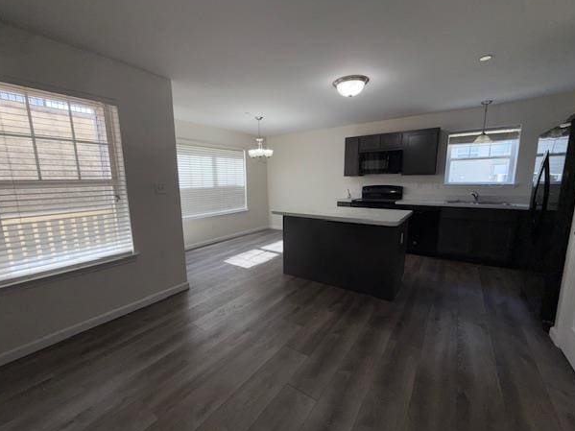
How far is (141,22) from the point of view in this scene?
1690 mm

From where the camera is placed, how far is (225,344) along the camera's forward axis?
194cm

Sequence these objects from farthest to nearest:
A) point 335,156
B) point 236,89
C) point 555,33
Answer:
point 335,156
point 236,89
point 555,33

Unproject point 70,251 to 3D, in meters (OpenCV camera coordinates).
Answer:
(-1.90, 0.31, 2.02)

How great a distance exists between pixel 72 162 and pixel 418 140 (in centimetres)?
478

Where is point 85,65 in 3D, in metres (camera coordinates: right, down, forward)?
(-1.73, -1.28, 2.01)

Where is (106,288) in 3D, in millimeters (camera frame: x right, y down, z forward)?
(-1747, 705, 2225)

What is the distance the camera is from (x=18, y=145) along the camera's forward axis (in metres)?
1.74

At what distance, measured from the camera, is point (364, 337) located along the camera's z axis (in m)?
2.03

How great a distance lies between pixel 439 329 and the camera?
213 cm

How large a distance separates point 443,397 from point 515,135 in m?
4.23

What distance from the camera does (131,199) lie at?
2.36 metres

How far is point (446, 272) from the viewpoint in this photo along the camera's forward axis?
346 centimetres

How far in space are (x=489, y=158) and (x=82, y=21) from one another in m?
5.33

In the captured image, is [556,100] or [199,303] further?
[556,100]

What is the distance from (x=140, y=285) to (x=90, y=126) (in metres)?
1.61

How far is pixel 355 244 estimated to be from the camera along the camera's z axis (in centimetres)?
278

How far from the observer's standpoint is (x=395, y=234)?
8.34 ft

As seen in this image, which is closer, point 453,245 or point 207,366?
point 207,366

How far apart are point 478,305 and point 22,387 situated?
393cm

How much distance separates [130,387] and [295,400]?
1.10 meters

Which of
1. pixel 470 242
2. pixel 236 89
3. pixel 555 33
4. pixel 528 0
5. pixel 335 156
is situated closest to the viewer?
pixel 528 0

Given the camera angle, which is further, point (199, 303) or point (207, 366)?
point (199, 303)
